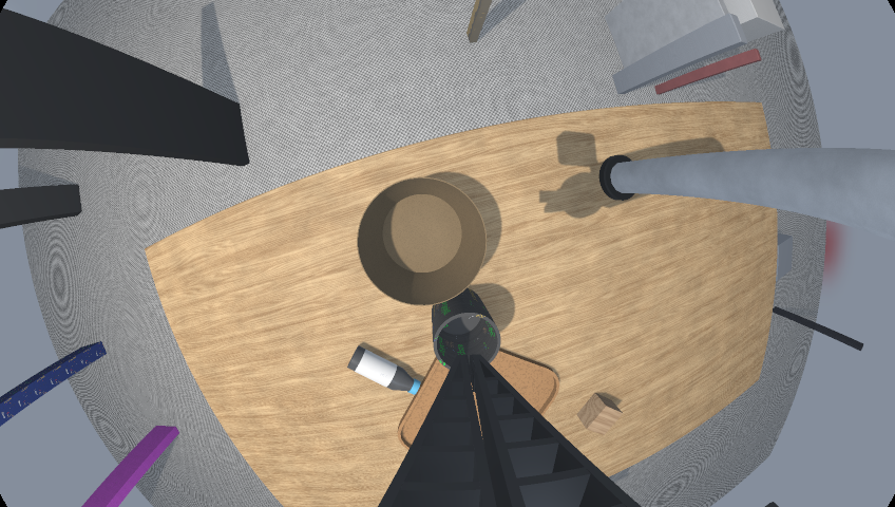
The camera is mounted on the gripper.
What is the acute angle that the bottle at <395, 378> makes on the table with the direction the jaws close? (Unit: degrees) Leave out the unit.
31
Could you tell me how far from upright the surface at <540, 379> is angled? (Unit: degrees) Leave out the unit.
90
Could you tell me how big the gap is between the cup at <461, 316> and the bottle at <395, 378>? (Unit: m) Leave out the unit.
0.10
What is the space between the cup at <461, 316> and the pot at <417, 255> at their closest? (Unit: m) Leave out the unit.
0.02
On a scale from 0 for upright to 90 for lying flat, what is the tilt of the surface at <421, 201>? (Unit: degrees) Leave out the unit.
90
